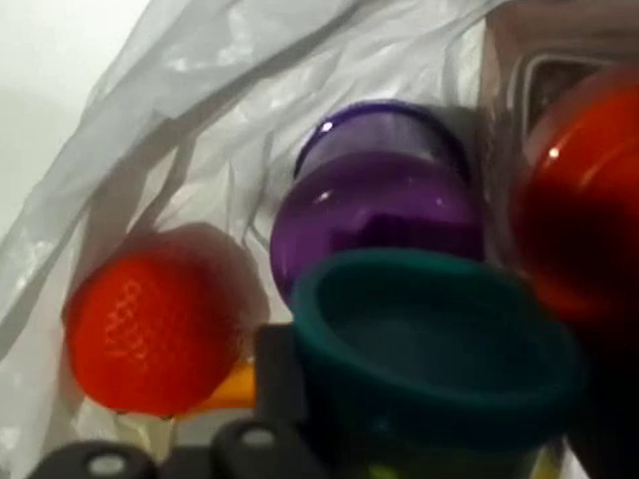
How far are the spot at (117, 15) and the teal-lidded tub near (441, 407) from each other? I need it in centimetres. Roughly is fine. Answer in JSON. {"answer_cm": 15}
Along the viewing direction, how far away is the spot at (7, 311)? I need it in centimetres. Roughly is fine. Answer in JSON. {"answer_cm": 23}
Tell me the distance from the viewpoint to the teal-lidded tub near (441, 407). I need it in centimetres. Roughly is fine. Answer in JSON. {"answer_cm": 14}
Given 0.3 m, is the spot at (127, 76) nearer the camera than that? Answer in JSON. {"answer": true}
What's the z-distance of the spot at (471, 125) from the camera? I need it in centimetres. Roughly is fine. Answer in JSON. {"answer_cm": 24}
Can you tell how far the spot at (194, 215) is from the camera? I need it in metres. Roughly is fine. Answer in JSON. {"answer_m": 0.26}
